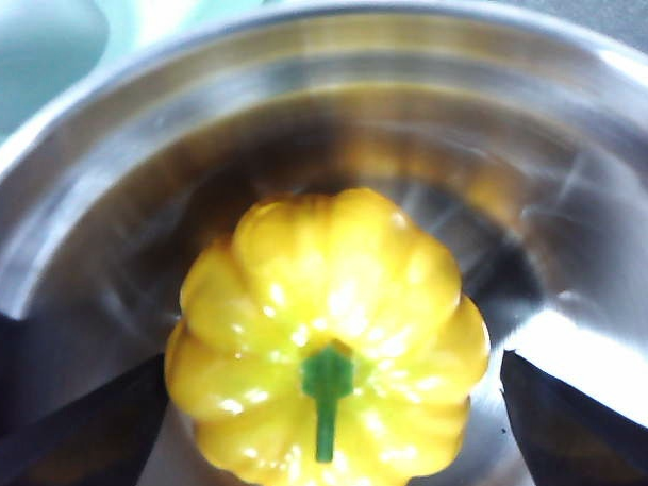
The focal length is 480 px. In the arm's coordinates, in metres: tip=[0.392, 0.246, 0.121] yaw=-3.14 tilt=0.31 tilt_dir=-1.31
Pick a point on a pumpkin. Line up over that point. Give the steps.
Pumpkin: pixel (327, 340)
Spot straight below the gripper: (338, 368)
Gap right in the picture ≈ -0.001 m
Gap up in the picture ≈ 0.013 m
Picture right, in the arm's axes = (cos(yaw), sin(yaw)) = (cos(-3.14), sin(-3.14)) = (-1.000, -0.002)
Picture up, in the arm's axes = (-sin(yaw), cos(yaw)) = (0.002, -1.000)
Move = gap right × picture right + gap up × picture up = -0.001 × (-1.000, -0.002) + 0.013 × (0.002, -1.000) = (0.001, -0.013) m
Target = tip + move = (0.392, 0.246) + (0.001, -0.013) = (0.393, 0.233) m
Distance to move = √(0.001² + (-0.013)²) = 0.013 m
Lined up before the move (within 0.02 m)? 0.013 < 0.02, so yes
